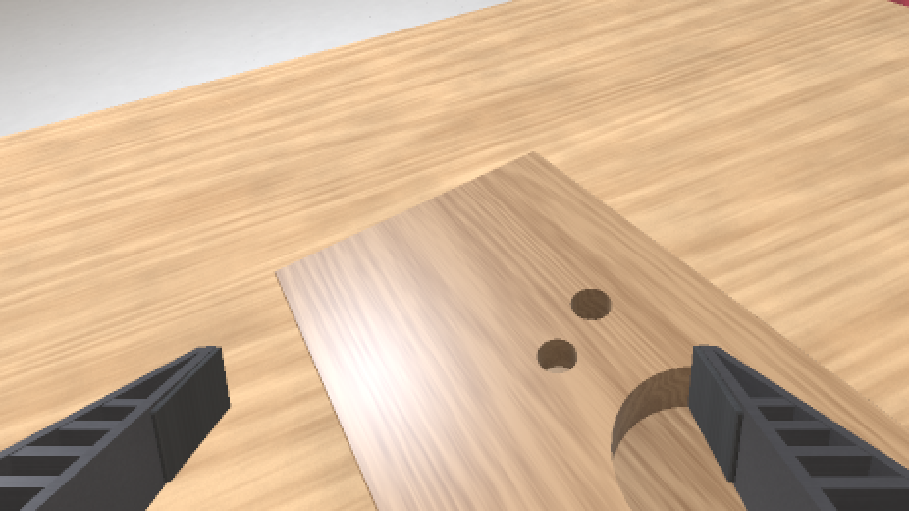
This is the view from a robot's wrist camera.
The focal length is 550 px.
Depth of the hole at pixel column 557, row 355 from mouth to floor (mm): 14 millimeters
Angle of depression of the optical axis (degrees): 44°
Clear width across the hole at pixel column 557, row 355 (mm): 12 millimeters
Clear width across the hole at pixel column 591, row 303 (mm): 13 millimeters
